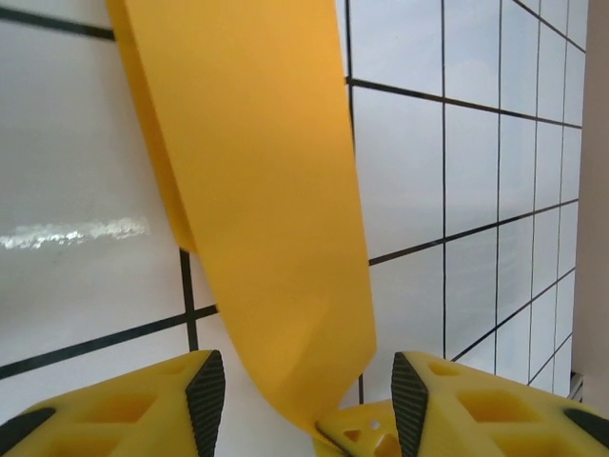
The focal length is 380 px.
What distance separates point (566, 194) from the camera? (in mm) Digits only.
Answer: 491
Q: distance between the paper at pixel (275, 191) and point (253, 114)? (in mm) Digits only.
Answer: 34
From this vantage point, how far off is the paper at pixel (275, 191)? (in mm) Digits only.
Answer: 166
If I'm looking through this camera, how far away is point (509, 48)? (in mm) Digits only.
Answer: 335
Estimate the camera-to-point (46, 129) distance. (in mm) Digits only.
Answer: 111
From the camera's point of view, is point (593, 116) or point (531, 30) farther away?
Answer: point (593, 116)
